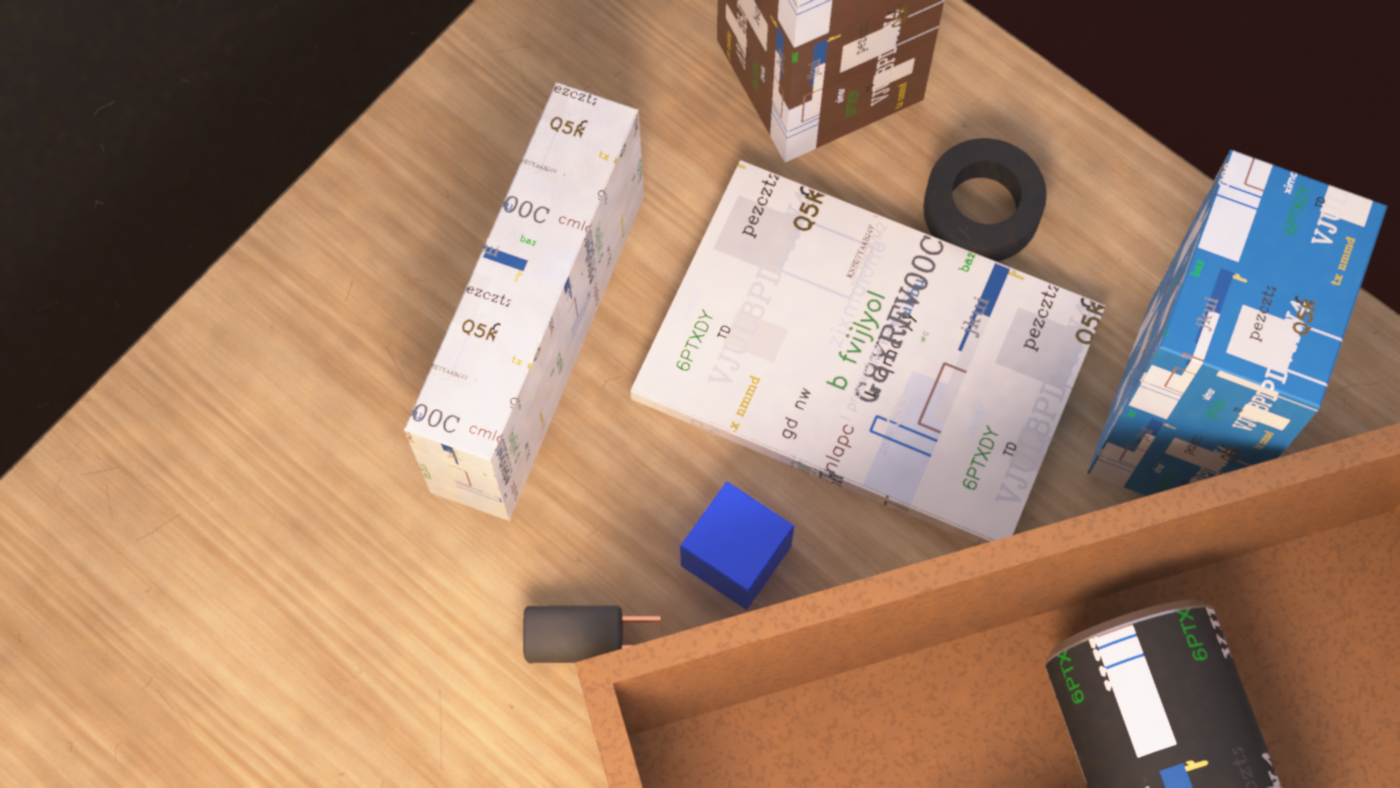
Roughly how far is the surface at (1152,457) from the charger seen at (574,632) in the actual scene?
(1) 12cm
(2) 6cm
(3) 26cm
(3) 26cm

How far is the charger seen at (574,632) from where the picture was taken?
(1) 93cm
(2) 206cm
(3) 62cm
(4) 138cm
(1) 93cm

Tell me if the surface at (1387,598) is beyond 190cm from the camera.
(1) Yes
(2) No
(2) No

Judging by depth only, is the surface at (88,114) nearer to the viewer than the cube seen at (736,545)?
(1) Yes
(2) No
(2) No

